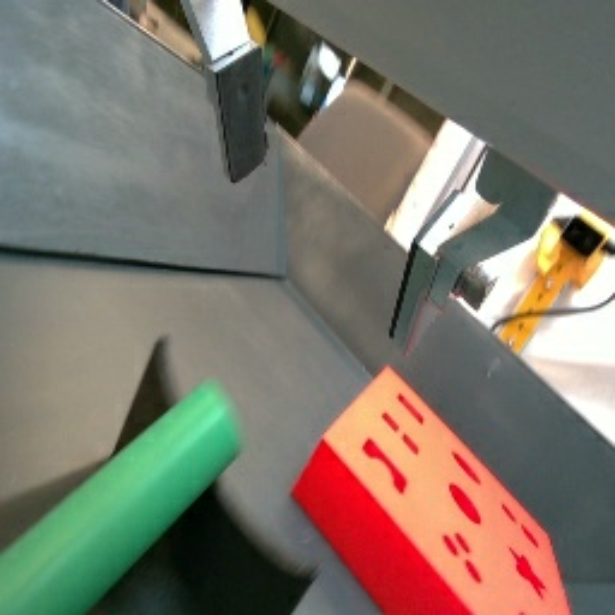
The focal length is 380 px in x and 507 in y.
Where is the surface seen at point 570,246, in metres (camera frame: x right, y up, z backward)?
(0.377, 0.064, -0.519)

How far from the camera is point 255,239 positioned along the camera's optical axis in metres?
0.58

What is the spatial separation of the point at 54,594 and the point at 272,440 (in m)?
0.21

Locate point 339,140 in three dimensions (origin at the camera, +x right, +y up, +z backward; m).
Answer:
(0.133, 0.424, -1.266)

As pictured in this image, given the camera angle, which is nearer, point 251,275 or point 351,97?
point 251,275

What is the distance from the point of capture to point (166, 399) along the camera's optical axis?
0.20 meters

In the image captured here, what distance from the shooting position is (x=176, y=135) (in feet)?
1.49

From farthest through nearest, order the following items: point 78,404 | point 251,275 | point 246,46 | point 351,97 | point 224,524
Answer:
1. point 351,97
2. point 251,275
3. point 78,404
4. point 224,524
5. point 246,46

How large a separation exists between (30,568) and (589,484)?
570 mm

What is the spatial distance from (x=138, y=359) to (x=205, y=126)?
0.965 feet

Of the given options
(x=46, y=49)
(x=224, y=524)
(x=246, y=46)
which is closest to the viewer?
(x=246, y=46)

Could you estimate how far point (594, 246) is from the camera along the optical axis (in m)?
0.50

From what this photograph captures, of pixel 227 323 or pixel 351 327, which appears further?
pixel 351 327

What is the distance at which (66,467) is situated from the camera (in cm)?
20.8

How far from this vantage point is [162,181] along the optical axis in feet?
1.40

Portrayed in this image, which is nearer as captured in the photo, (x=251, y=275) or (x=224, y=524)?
(x=224, y=524)

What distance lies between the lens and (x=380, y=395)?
0.41 m

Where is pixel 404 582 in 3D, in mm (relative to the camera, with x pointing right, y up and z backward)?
(74, -147, -265)

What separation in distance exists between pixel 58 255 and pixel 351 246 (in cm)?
41.2

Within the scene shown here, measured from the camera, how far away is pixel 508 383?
51.0cm

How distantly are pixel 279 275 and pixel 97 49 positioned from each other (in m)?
0.34

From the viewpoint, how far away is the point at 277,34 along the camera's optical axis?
277.2 cm

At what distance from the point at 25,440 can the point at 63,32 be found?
0.956 ft
